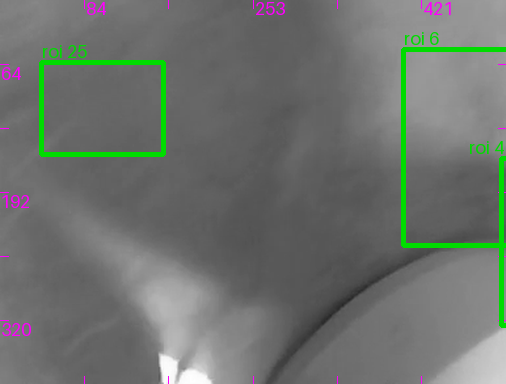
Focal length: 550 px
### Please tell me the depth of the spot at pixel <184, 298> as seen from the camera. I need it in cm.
9.6 centimetres

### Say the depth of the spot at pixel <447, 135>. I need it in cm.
10.4 centimetres

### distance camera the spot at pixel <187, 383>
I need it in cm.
10.3 centimetres

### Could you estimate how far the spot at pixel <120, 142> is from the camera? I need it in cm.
8.3 centimetres

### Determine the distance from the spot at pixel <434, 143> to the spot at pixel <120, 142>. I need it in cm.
5.9 centimetres

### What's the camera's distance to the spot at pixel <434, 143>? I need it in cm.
10.4 centimetres

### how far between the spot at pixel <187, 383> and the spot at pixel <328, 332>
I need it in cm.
2.9 centimetres

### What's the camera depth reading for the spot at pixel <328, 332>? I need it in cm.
10.5 centimetres

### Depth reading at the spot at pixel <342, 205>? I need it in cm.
10.1 centimetres

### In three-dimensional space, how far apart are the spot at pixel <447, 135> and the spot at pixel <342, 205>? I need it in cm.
2.6 centimetres

